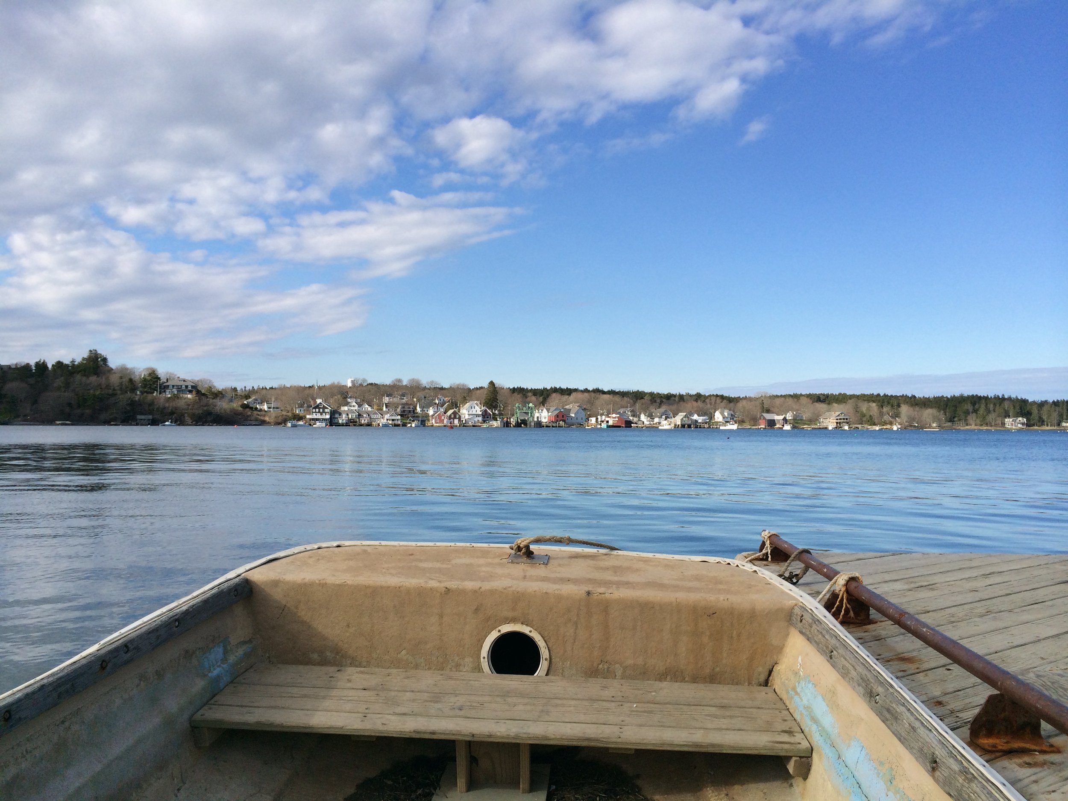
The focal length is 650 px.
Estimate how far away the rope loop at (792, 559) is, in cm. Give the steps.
Edges: (809, 548), (785, 580)
Real size: about 34.4 cm
Size in pixels = sqrt((809 - 785)^2 + (580 - 548)^2) = 40 px
Depth = focal length * real size / size in pixels = 650 * 34.4 / 40 = 559.0 cm
